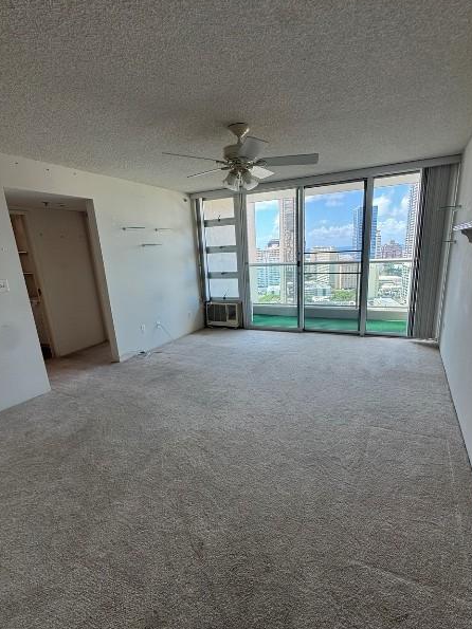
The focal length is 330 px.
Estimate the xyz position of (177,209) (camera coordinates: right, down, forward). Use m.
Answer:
(-1.03, -1.81, 6.12)

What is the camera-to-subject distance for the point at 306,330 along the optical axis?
5.94m

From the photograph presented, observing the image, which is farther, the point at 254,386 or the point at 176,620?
the point at 254,386

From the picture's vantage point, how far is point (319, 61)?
6.99 ft

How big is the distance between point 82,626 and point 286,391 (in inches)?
101

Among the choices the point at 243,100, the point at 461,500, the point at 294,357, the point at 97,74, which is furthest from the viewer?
the point at 294,357

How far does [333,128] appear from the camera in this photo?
3264mm

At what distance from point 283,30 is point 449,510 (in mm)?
2798

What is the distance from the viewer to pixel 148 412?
10.7ft

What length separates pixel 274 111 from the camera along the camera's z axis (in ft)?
9.32

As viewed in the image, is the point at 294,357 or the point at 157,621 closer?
the point at 157,621

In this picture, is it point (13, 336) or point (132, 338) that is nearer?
point (13, 336)

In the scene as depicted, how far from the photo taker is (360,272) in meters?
5.42

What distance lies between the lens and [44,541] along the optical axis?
1790 millimetres

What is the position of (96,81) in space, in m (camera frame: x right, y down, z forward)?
(-0.87, -1.45, 2.28)

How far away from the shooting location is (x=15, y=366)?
3707 mm

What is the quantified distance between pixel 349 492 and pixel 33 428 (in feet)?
9.53

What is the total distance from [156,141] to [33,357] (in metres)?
2.75

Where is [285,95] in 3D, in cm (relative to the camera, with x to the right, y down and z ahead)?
(37, -157, 256)

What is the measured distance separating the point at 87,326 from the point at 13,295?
2310 mm

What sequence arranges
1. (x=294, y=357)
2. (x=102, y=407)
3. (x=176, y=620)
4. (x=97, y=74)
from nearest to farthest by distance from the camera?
(x=176, y=620) < (x=97, y=74) < (x=102, y=407) < (x=294, y=357)

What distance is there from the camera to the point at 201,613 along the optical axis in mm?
1335

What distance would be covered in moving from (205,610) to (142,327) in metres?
4.38
